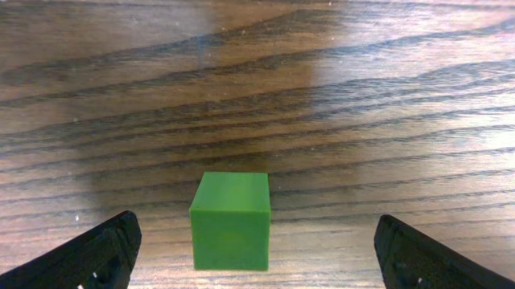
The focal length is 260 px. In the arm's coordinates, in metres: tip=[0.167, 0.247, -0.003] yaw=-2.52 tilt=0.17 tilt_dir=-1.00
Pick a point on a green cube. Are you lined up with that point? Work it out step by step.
Green cube: pixel (231, 221)
Spot straight below the gripper: (257, 227)
Offset right in the picture ≈ -0.008 m
Offset up in the picture ≈ 0.012 m
Picture right, in the arm's axes = (cos(yaw), sin(yaw)) = (cos(-2.52), sin(-2.52)) = (-0.813, -0.582)
Picture up, in the arm's axes = (-sin(yaw), cos(yaw)) = (0.582, -0.813)
Move = offset right × picture right + offset up × picture up = -0.008 × (-0.813, -0.582) + 0.012 × (0.582, -0.813) = (0.013, -0.005) m
Target = tip + move = (0.167, 0.247) + (0.013, -0.005) = (0.180, 0.242) m
Length of the move = √(0.013² + (-0.005)²) = 0.014 m
Lined up (within 0.02 m)? 0.014 < 0.02, so yes
